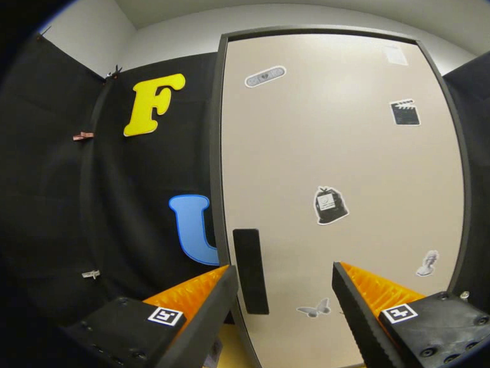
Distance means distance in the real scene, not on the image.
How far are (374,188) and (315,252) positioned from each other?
11.5 cm

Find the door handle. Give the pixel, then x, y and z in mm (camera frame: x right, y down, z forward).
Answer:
[251, 270], at (3, 126, 238)

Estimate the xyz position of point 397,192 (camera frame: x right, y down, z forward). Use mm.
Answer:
(186, 15, 200)

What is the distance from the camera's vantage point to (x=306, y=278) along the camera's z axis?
222 mm

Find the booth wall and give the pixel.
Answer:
(64,196)

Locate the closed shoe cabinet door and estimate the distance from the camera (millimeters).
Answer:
[343,151], 221 millimeters

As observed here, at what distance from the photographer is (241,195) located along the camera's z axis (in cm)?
24.7

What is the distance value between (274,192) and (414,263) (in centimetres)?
22.9

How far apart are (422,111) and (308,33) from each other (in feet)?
0.790

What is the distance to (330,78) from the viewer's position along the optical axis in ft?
0.751

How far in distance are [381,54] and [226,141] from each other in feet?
0.986

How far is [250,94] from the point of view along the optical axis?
0.254m

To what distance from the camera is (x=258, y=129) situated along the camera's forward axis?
24.7cm

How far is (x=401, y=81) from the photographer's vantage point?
0.656 feet

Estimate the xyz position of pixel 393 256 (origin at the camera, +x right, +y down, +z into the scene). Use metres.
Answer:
(0.183, 0.114, 0.196)

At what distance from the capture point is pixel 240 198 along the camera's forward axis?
0.247 metres

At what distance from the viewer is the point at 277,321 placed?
0.227m
